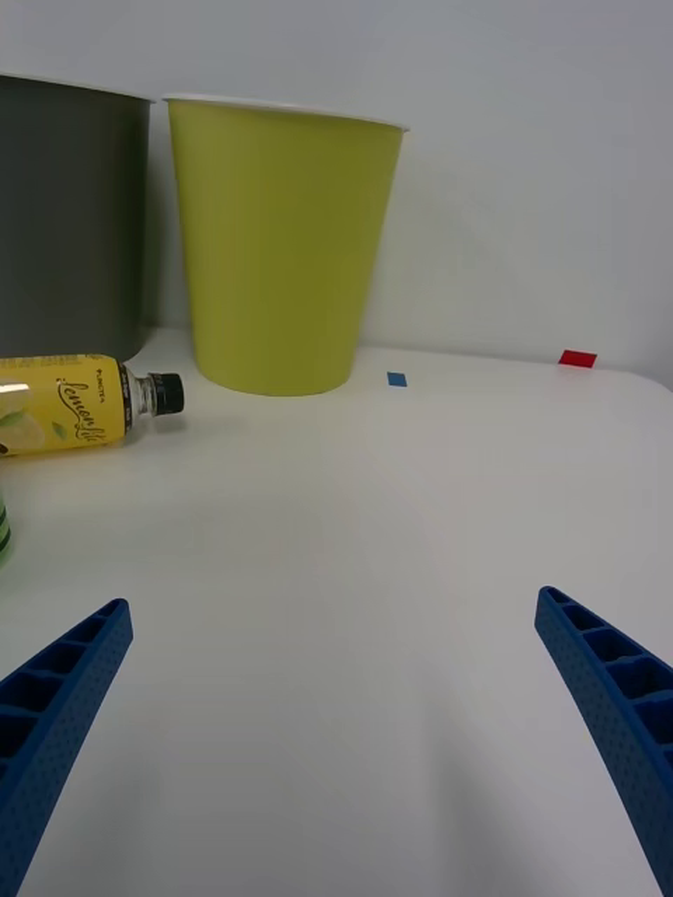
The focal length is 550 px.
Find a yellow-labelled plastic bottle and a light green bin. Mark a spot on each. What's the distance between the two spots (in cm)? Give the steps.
Yellow-labelled plastic bottle: at (48, 402), depth ≈ 35.1 cm
Light green bin: at (281, 238), depth ≈ 43.3 cm
Difference in the image plane ≈ 19.7 cm
Depth difference = 43.3 - 35.1 = 8.2 cm
Total distance = √(difference in the image plane² + depth difference²) = √(19.7² + 8.2²) = 21.3 cm
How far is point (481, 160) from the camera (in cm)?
57.6
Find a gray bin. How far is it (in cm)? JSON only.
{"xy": [70, 182], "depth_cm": 42.4}
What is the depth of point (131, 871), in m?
0.175
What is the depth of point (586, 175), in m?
0.586
